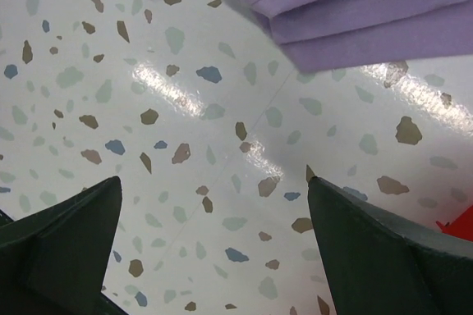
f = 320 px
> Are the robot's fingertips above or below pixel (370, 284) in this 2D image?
Above.
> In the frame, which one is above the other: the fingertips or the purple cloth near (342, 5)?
The purple cloth near (342, 5).
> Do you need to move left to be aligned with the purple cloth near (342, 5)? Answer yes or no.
No.
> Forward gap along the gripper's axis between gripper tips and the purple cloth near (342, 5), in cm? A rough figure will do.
Approximately 11 centimeters.
